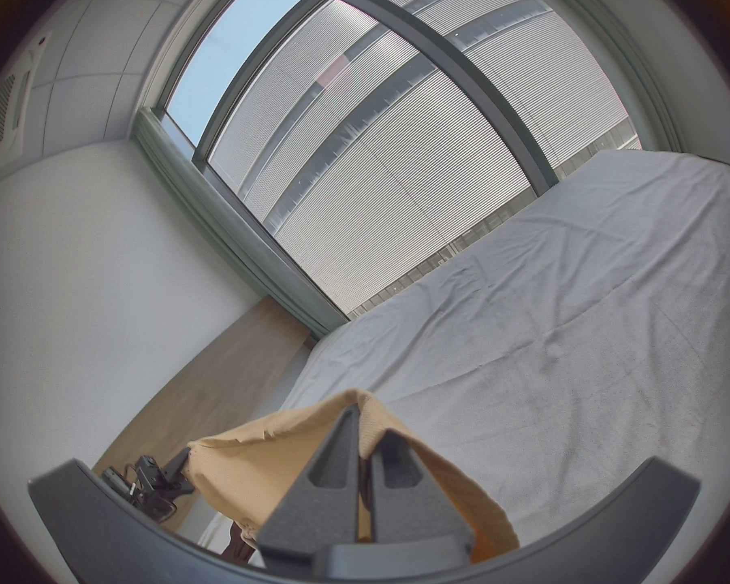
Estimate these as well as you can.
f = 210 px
1. Compute the depth of pixel (259, 150) in camera coordinates.
[1] 76.3 cm
[2] 150.4 cm
[3] 54.3 cm
[4] 107.1 cm
4
2. From the camera, how far is pixel (530, 297)?
[1] 82.4 cm
[2] 40.1 cm
2
3. Estimate depth: pixel (230, 236).
[1] 11.0 cm
[2] 52.6 cm
[3] 24.0 cm
[4] 115.3 cm
4
